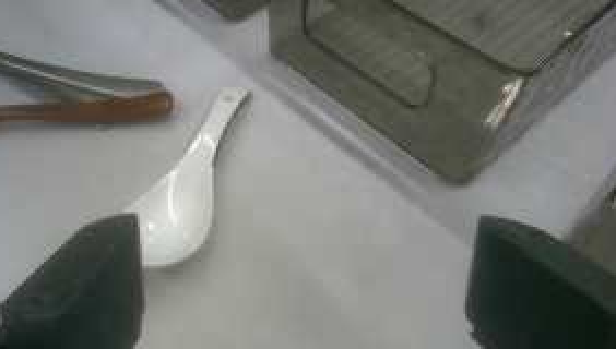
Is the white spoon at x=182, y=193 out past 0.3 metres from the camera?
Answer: nope
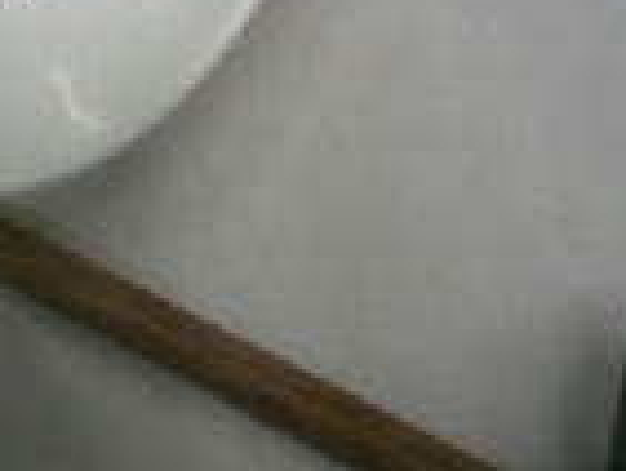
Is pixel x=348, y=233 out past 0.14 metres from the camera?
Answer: nope
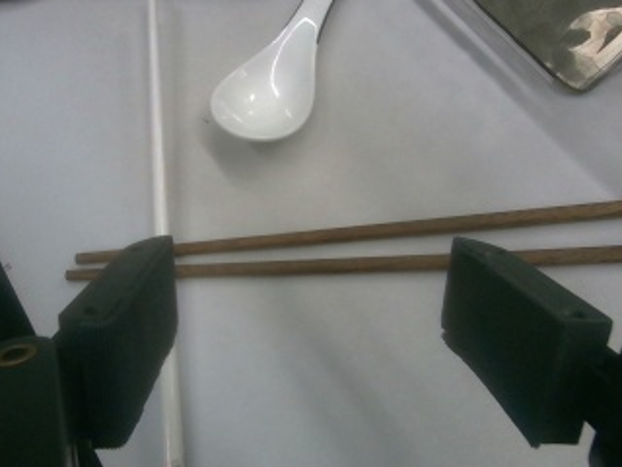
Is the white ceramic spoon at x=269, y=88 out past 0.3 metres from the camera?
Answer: nope
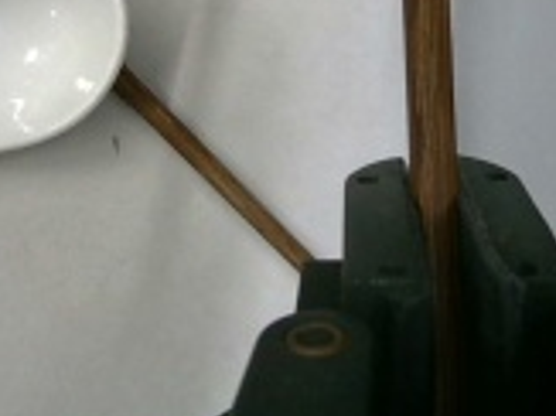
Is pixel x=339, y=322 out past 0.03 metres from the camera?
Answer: yep
